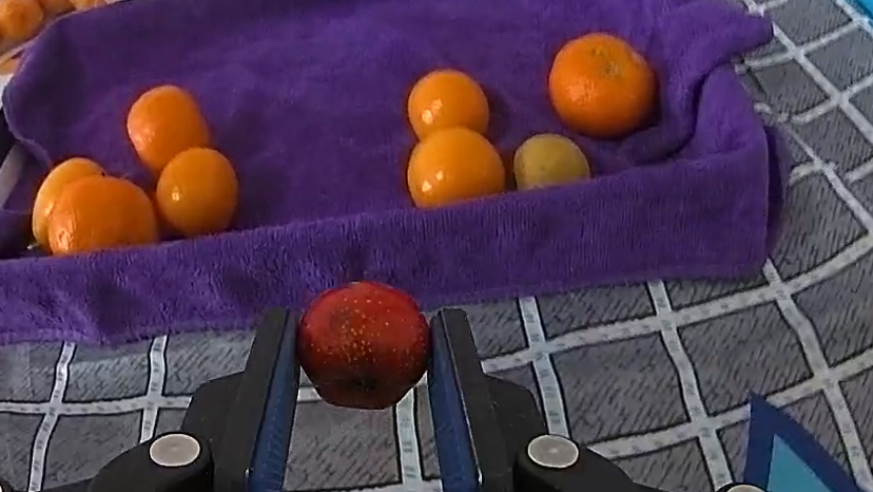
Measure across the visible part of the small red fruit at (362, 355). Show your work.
True span ~ 2.4 cm
Edges: (359, 409), (368, 281)
Span in the image = sqrt((368 - 359)**2 + (409 - 281)**2) = 128 px
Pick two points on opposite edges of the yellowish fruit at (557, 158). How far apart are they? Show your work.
True span ~ 2.4 cm
Edges: (514, 164), (584, 155)
Span in the image = sqrt((584 - 514)**2 + (164 - 155)**2) = 71 px
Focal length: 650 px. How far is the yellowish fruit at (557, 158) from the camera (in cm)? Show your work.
Distance = focal length * true span / span in the image = 650 * 2.4 / 71 = 22.0 cm
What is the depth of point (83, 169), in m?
0.253
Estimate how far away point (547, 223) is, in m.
0.189
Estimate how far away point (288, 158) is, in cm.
27.3
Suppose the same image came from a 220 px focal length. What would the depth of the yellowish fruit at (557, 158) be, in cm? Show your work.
Distance = focal length * true span / span in the image = 220 * 2.4 / 71 = 7.4 cm
